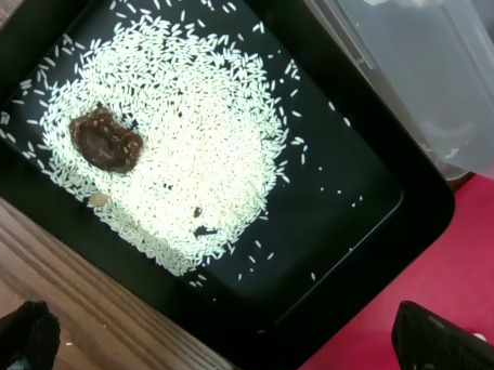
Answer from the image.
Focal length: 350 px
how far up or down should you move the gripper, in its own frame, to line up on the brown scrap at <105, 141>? up 1.3 centimetres
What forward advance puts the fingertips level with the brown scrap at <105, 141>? 11.9 centimetres
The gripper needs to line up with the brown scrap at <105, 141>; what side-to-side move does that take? left 6.7 centimetres
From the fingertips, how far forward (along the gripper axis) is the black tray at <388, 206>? 16.6 centimetres
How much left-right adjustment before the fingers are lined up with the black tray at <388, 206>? right 12.4 centimetres
